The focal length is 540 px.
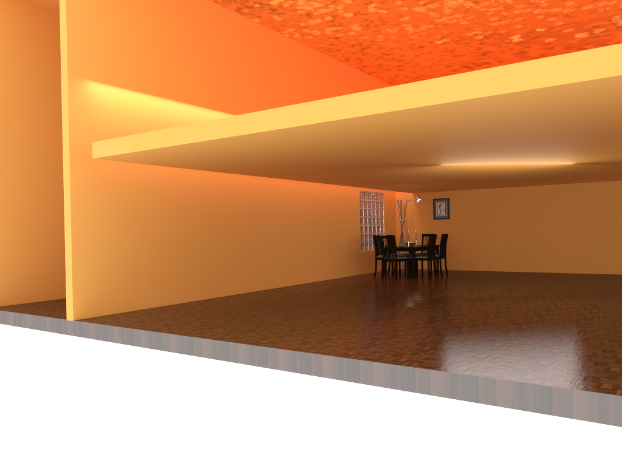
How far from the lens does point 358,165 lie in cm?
670

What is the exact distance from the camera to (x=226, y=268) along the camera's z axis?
7.78 meters

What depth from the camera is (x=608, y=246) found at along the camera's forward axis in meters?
9.94

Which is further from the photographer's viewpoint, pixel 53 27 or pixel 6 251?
pixel 53 27

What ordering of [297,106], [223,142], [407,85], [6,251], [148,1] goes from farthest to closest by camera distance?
[6,251] > [148,1] > [223,142] > [297,106] > [407,85]

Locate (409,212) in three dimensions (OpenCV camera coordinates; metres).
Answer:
(2.22, -0.47, 12.20)

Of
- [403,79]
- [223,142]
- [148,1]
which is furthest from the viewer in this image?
[403,79]

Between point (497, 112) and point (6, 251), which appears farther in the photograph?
point (6, 251)

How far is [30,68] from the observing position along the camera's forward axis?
296 inches

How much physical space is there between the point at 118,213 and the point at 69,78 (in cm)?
156

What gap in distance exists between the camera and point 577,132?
182 inches

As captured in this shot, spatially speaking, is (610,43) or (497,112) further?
(610,43)

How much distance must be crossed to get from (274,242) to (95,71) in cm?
376

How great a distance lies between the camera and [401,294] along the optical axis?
7523 mm

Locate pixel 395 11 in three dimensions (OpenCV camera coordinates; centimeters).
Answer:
(128, -334, 812)

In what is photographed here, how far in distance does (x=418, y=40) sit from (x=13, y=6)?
20.5ft

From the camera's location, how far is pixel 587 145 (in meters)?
5.36

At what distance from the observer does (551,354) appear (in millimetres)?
3861

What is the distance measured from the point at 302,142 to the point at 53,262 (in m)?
4.79

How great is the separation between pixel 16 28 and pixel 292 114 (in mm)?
5411

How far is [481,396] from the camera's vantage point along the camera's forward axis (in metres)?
3.31

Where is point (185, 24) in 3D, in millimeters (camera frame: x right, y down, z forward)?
(-1678, -2792, 7208)

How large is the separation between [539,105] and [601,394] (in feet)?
6.00
